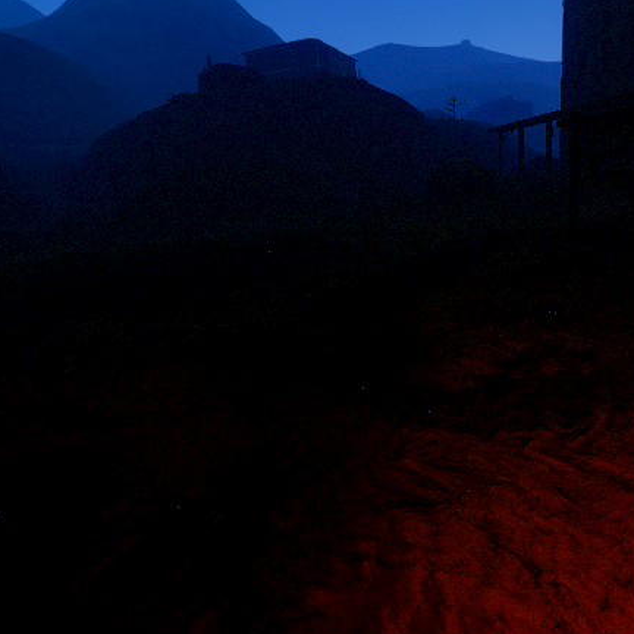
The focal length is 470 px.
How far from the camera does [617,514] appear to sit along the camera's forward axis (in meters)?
1.97

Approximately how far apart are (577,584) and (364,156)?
28081 millimetres

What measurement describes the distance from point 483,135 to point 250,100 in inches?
753

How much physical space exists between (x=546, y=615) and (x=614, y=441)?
127cm

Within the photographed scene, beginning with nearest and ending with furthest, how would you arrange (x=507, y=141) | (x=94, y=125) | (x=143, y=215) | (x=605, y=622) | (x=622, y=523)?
(x=605, y=622), (x=622, y=523), (x=143, y=215), (x=507, y=141), (x=94, y=125)

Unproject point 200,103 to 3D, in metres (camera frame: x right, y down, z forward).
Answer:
(-7.38, -13.97, 31.04)

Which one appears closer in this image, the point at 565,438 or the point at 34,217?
the point at 565,438

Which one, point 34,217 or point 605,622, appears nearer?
point 605,622

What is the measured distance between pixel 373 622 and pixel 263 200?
21.0 meters

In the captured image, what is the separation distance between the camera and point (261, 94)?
3007cm

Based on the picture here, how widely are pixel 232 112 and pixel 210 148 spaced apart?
392 centimetres

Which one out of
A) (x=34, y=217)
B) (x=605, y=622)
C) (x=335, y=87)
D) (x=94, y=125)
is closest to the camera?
(x=605, y=622)

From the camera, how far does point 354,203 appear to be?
2462 cm

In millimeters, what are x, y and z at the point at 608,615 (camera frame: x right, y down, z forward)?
(1004, 1021, 1546)

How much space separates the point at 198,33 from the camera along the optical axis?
74.5m

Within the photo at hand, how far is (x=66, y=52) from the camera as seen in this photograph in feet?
238

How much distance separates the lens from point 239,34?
77531 mm

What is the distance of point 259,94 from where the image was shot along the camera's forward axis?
1186 inches

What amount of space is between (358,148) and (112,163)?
51.7 feet

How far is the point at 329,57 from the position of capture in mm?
46321

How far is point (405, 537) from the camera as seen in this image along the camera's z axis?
2.04 meters

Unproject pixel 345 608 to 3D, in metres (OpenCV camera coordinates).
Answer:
(0.12, 1.07, 1.78)

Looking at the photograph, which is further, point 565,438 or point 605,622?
point 565,438
